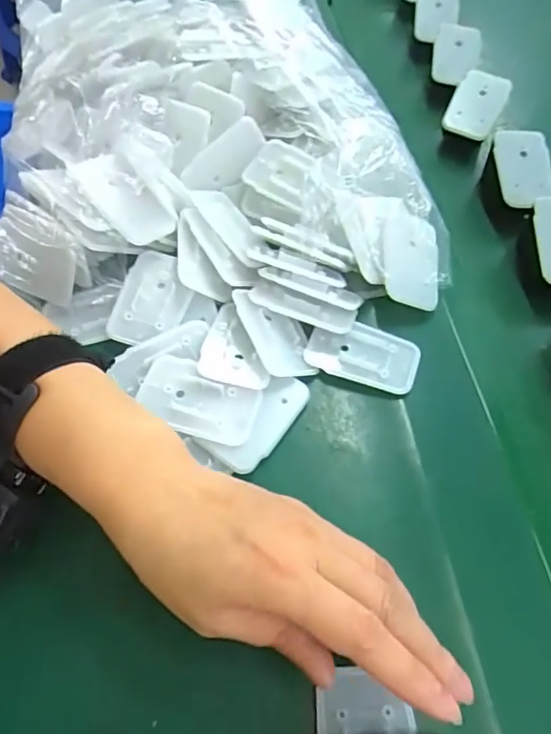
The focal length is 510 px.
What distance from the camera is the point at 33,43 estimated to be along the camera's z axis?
0.420 m

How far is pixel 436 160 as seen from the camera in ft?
1.511

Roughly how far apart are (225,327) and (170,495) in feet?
0.457

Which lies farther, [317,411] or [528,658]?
[528,658]

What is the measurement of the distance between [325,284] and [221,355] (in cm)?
8.1

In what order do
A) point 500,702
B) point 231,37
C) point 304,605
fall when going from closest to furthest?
point 304,605
point 231,37
point 500,702

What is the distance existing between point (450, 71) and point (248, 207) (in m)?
0.261

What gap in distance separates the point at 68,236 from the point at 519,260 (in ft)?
1.045

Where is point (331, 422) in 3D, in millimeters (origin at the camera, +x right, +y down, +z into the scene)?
(33, 33, 307)

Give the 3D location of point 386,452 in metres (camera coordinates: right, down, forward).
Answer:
(0.064, 0.050, 0.298)

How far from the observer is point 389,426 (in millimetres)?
306

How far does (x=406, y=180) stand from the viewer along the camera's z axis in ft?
1.117

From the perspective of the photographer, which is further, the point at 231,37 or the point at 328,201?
the point at 231,37

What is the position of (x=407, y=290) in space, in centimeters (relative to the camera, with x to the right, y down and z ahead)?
(8.5, -5.0, 33.3)

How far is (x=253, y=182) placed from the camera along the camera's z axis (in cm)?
36.6

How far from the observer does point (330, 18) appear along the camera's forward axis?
22.34 inches

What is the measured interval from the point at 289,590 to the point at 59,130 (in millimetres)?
331

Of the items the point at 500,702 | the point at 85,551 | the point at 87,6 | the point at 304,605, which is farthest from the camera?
the point at 500,702

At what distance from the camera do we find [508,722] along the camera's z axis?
0.489m

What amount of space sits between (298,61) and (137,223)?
17.1 centimetres

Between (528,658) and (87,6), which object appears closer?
(87,6)

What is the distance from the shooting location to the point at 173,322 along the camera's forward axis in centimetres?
32.8

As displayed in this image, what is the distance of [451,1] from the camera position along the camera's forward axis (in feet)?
1.613
